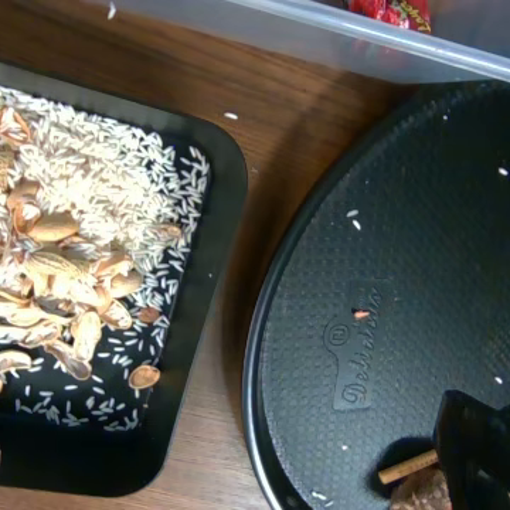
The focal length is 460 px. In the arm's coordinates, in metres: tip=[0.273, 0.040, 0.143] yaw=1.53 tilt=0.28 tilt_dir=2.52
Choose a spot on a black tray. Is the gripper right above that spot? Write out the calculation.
Black tray: at (490, 309)
Spot straight below the gripper: (169, 257)
Offset right in the image ≈ 0.199 m
Offset up in the image ≈ -0.039 m
Image right, in the arm's axes = (cos(yaw), sin(yaw)) = (cos(1.53), sin(1.53)) = (0.041, 0.999)
Image up, in the arm's axes = (-sin(yaw), cos(yaw)) = (-0.999, 0.041)
Move = offset right × image right + offset up × image up = 0.199 × (0.041, 0.999) + (-0.039) × (-0.999, 0.041) = (0.047, 0.197) m
New position = tip + move = (0.273, 0.040) + (0.047, 0.197) = (0.320, 0.237) m
Length of the move = √(0.047² + 0.197²) = 0.203 m
Lined up (within 0.02 m)? 0.203 ≥ 0.02, so no
